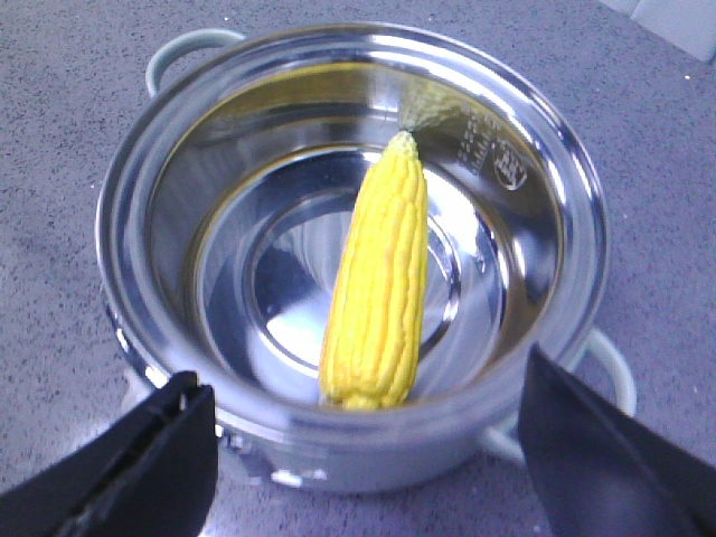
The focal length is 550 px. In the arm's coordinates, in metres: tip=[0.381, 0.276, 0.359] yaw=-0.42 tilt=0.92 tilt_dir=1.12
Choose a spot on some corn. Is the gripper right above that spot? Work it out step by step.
Corn: pixel (371, 340)
Going straight down, the gripper lands at: (353, 532)
Gap right in the image ≈ 0.008 m
Gap up in the image ≈ 0.073 m
Image right, in the arm's axes = (cos(yaw), sin(yaw)) = (cos(-0.42), sin(-0.42)) = (0.913, -0.408)
Image up, in the arm's axes = (-sin(yaw), cos(yaw)) = (0.408, 0.913)
Move = gap right * image right + gap up * image up = 0.008 * (0.913, -0.408) + 0.073 * (0.408, 0.913) = (0.037, 0.063) m
Goal = tip + move = (0.381, 0.276) + (0.037, 0.063) = (0.418, 0.339) m
Length of the move = sqrt(0.037^2 + 0.063^2) = 0.073 m
Lined up (within 0.02 m)? 0.073 >= 0.02, so no
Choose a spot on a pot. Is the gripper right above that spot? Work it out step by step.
Pot: pixel (232, 184)
Going straight down, the gripper lands at: (353, 532)
Gap right in the image ≈ -0.074 m
Gap up in the image ≈ 0.180 m
Image right, in the arm's axes = (cos(yaw), sin(yaw)) = (cos(-0.42), sin(-0.42)) = (0.913, -0.408)
Image up, in the arm's axes = (-sin(yaw), cos(yaw)) = (0.408, 0.913)
Move = gap right * image right + gap up * image up = -0.074 * (0.913, -0.408) + 0.180 * (0.408, 0.913) = (0.006, 0.195) m
Goal = tip + move = (0.381, 0.276) + (0.006, 0.195) = (0.387, 0.471) m
Length of the move = sqrt(0.006^2 + 0.195^2) = 0.195 m
Lined up (within 0.02 m)? 0.195 >= 0.02, so no
